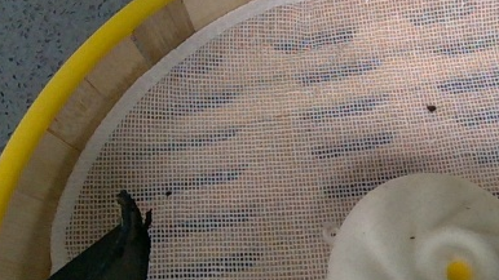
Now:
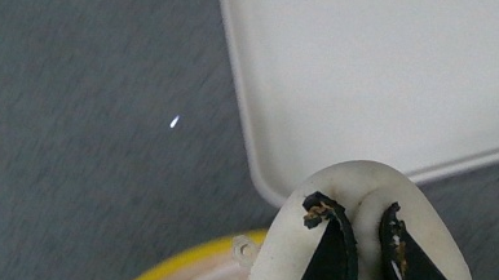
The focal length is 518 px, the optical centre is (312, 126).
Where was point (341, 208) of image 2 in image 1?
on the gripper
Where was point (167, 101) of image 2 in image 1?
out of view
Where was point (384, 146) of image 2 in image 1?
out of view
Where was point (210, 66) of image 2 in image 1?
out of view
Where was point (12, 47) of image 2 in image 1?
out of view
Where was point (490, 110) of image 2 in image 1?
out of view
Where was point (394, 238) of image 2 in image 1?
on the gripper
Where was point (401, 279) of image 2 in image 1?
on the gripper
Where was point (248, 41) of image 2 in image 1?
out of view
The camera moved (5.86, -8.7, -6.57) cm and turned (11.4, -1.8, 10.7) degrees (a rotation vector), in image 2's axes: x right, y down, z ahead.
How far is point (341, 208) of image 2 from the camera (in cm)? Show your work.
In image 1: it moves with the camera, so can't triangulate
Estimated depth ~ 9.8 cm
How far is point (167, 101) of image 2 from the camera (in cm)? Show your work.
In image 1: out of view, so can't triangulate
Estimated depth ~ 36.1 cm
